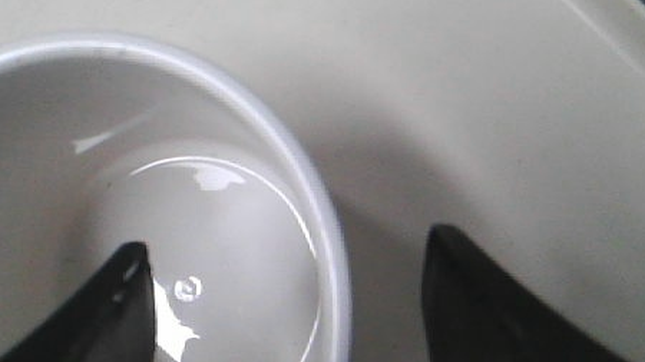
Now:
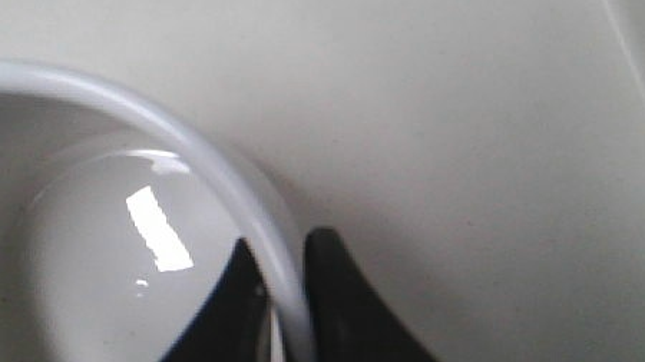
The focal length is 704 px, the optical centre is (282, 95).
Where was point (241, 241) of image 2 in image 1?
moved
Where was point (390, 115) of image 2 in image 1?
[319, 99]
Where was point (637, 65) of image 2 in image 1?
out of view
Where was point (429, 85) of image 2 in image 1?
[345, 57]
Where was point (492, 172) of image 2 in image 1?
[436, 116]
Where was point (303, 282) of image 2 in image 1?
on the gripper
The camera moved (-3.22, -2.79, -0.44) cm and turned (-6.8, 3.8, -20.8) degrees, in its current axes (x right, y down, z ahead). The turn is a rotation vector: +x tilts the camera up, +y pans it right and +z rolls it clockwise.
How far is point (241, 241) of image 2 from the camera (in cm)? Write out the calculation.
Same point in image 1: it moved, so can't triangulate
Estimated depth ≈ 11.0 cm
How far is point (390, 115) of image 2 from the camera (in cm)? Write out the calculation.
Same point in image 1: (319, 99)
Lens distortion: small
Without the rotation = (319, 99) rotated by (6.8, -3.8, 20.8) degrees = (285, 22)
Disparity in x = 285 − 390 = -105 px
Pixels from centre = 285 − 282 = 3 px
Depth = (focal length × move right − pixels from centre × move ahead) / disparity = (704 × (-3.22) − 3 × (-0.44)) / (-105) = (-2266.88 − (-1.32)) / (-105) = -2265.56 / (-105) = 21.6 cm
